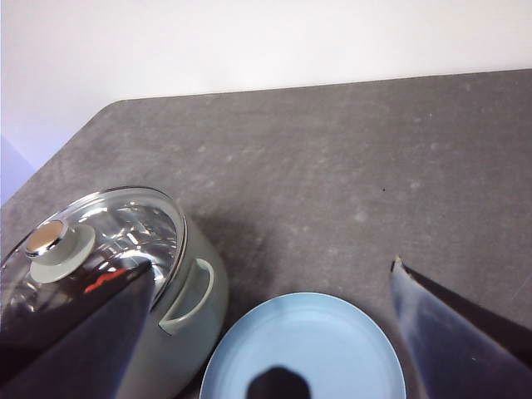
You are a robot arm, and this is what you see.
In the pointing direction, the distance still to close between the jaws and the blue plate @ x=311, y=334 is 0.21 m.
In the gripper's camera frame, the direction toward the blue plate @ x=311, y=334 is down.
Relative to the gripper, the blue plate @ x=311, y=334 is on the right.
